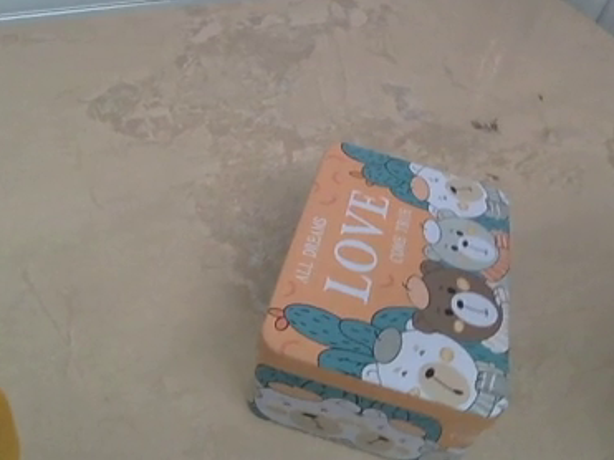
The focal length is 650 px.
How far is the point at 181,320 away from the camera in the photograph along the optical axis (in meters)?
0.411

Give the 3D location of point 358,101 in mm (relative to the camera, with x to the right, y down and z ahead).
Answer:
(49, -121, 601)

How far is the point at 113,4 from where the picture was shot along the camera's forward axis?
650mm

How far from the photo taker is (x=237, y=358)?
1.312ft

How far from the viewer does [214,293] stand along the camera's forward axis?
428 millimetres

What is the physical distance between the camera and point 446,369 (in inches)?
13.10

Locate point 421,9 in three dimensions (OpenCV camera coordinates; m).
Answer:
(0.138, -0.266, 0.753)

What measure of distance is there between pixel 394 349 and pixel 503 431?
116 mm

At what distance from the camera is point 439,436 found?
0.343m

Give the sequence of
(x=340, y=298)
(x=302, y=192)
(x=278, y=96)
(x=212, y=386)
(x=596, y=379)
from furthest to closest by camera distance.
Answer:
(x=278, y=96) > (x=302, y=192) > (x=596, y=379) > (x=212, y=386) > (x=340, y=298)

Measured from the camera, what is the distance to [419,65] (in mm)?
665

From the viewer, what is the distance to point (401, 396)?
32.3cm

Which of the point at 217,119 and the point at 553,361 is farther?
the point at 217,119

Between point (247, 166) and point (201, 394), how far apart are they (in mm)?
198

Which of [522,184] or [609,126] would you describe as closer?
[522,184]

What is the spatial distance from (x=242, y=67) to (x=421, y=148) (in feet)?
0.609

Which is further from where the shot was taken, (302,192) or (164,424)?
(302,192)

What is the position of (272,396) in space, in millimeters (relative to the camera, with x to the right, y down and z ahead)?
(-18, 89, 357)

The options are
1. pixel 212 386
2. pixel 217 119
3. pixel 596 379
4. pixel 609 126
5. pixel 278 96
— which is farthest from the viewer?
pixel 609 126

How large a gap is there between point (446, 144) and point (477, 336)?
26.9 cm

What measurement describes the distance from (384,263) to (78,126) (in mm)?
283

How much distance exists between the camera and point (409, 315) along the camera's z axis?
1.155 feet

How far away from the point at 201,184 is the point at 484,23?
45.3cm
